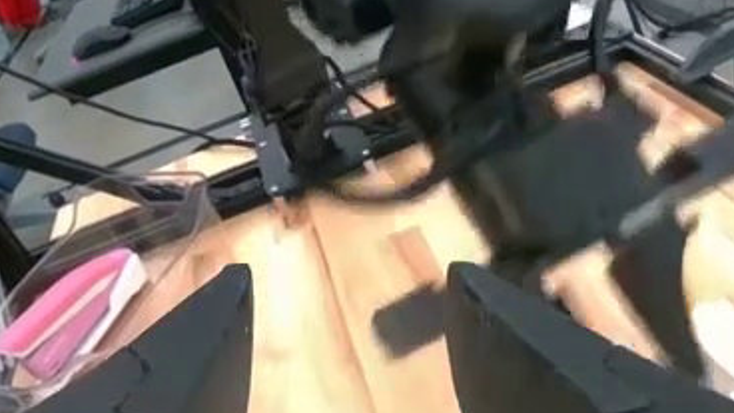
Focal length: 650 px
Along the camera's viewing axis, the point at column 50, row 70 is 118 centimeters out.
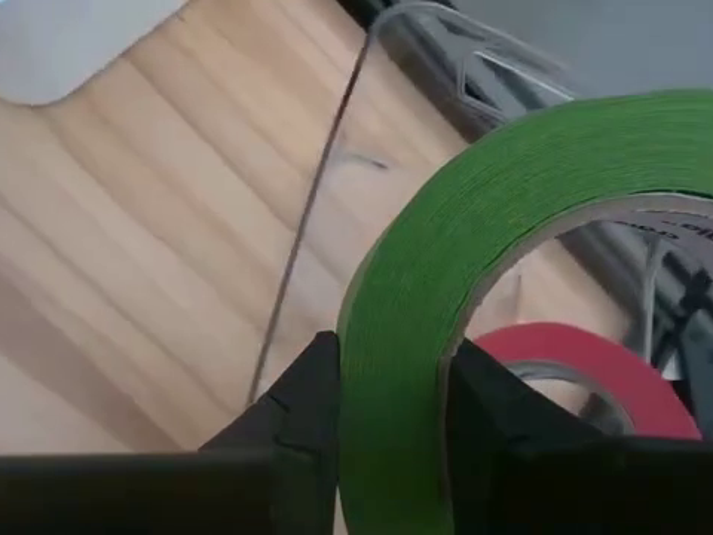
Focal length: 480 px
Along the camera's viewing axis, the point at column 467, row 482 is 8 centimeters out.
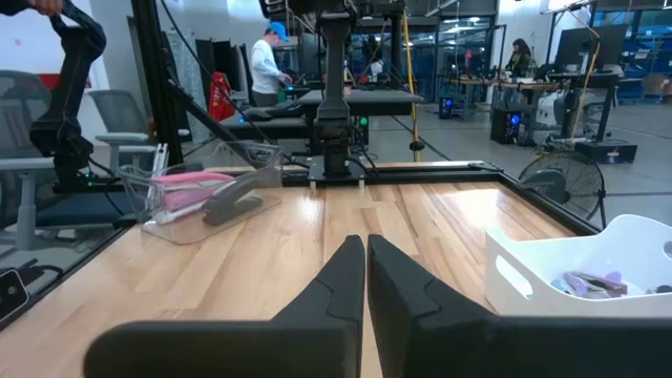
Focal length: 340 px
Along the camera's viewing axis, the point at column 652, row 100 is 543 centimeters out.
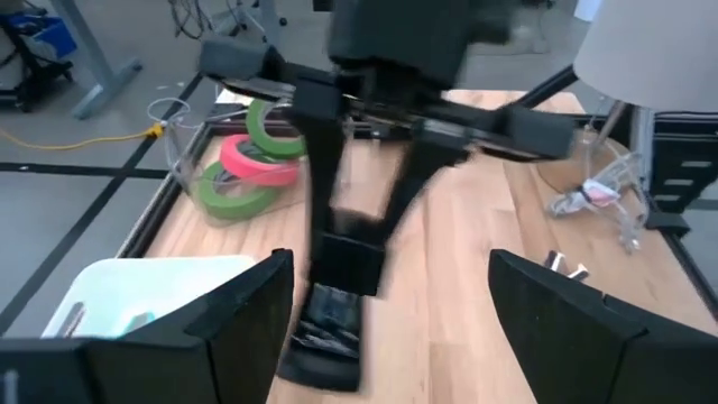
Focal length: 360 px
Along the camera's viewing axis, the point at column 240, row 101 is 74 centimeters out.
